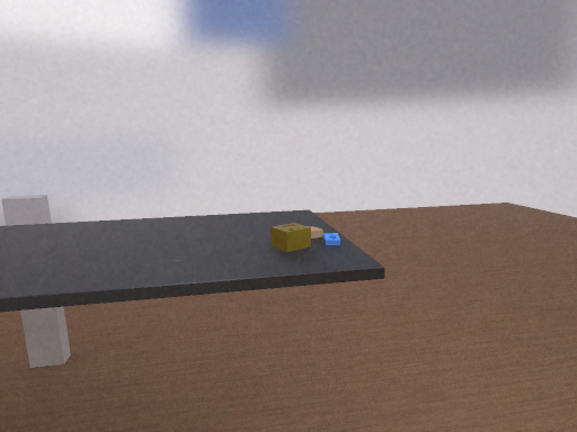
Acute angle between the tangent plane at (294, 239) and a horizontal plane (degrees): 90
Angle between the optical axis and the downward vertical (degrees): 79
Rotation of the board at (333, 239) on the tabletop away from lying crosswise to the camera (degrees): 89
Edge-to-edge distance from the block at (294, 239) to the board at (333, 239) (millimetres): 43
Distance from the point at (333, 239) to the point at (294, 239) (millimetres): 122
